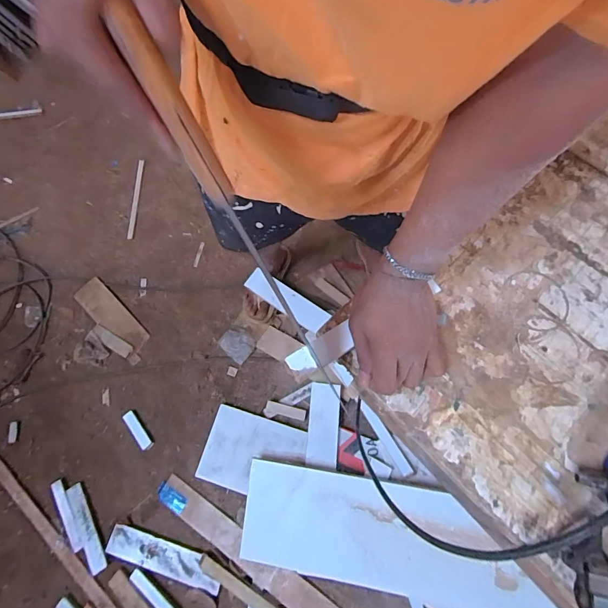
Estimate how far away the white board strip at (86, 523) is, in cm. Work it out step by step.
Edge pixels: (71, 486), (100, 572)
Real size ≈ 24.8 cm
Size in pixels = √((100 - 71)² + (572 - 486)²) = 91 px
Focal length ≈ 380 px
Depth = focal length · real size / size in pixels = 380 · 24.8 / 91 = 103.6 cm
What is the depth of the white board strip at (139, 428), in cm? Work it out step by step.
Edge pixels: (126, 412), (149, 449)
Real size ≈ 12.8 cm
Size in pixels = √((149 - 126)² + (449 - 412)²) = 44 px
Depth = focal length · real size / size in pixels = 380 · 12.8 / 44 = 110.5 cm
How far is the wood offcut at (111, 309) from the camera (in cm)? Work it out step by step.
Edge pixels: (83, 285), (140, 349)
Real size ≈ 29.4 cm
Size in pixels = √((140 - 83)² + (349 - 285)²) = 86 px
Depth = focal length · real size / size in pixels = 380 · 29.4 / 86 = 129.9 cm
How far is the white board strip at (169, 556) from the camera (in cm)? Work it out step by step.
Edge pixels: (107, 541), (220, 585)
Real size ≈ 31.7 cm
Size in pixels = √((220 - 107)² + (585 - 541)²) = 121 px
Depth = focal length · real size / size in pixels = 380 · 31.7 / 121 = 99.6 cm
